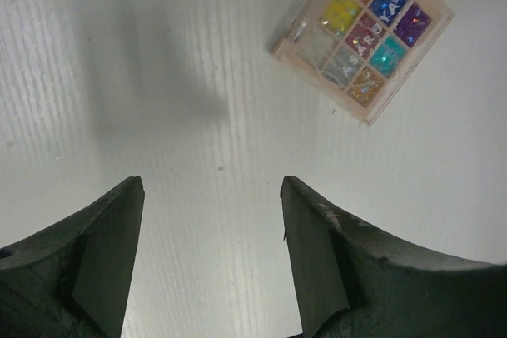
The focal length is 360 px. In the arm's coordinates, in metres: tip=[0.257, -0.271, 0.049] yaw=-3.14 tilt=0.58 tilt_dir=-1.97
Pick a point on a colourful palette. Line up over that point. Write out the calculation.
Colourful palette: pixel (360, 28)
Spot straight below the gripper: (192, 149)
Gap right in the picture ≈ 0.083 m
Gap up in the picture ≈ 0.059 m
Picture right, in the arm's axes = (cos(yaw), sin(yaw)) = (cos(-3.14), sin(-3.14)) = (-1.000, -0.002)
Picture up, in the arm's axes = (-sin(yaw), cos(yaw)) = (0.002, -1.000)
Move = gap right · picture right + gap up · picture up = 0.083 · (-1.000, -0.002) + 0.059 · (0.002, -1.000) = (-0.083, -0.059) m
New position = tip + move = (0.257, -0.271) + (-0.083, -0.059) = (0.174, -0.330) m
Length of the move = √((-0.083)² + (-0.059)²) = 0.102 m
Lined up before moving (within 0.02 m)? 0.102 ≥ 0.02, so no
